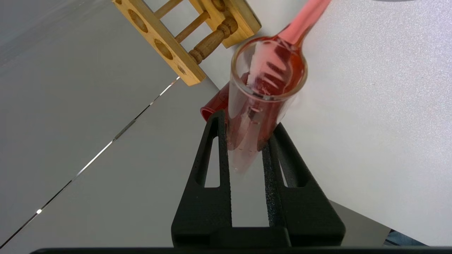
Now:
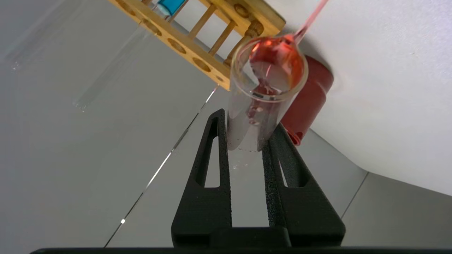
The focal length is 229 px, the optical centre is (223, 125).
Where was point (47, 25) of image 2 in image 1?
out of view
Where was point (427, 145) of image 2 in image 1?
[363, 172]
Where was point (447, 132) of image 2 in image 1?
[383, 162]
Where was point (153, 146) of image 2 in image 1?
[90, 133]
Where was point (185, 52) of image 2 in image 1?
[146, 30]
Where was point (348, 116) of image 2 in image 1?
[299, 134]
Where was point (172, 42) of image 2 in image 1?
[133, 16]
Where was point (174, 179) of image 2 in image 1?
[110, 173]
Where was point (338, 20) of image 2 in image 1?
[313, 36]
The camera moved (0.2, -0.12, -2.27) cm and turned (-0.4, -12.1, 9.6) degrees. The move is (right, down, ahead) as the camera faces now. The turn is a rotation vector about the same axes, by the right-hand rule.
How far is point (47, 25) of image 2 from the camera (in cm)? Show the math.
In image 1: out of view, so can't triangulate
Depth ≈ 37.6 cm
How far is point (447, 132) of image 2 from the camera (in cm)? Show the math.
In image 1: (383, 162)
Lens distortion: small
With the camera's turn undone = (383, 162) rotated by (0.4, 12.1, -9.6) degrees = (474, 130)
Parallax in x = 474 - 447 = 27 px
Pixels from centre = 474 - 223 = 251 px
Depth = (focal length × move right - pixels from centre × move ahead) / parallax = (229 × 0.2 - 251 × (-2.27)) / 27 = (45.8 - (-569.77)) / 27 = 615.57 / 27 = 22.8 cm
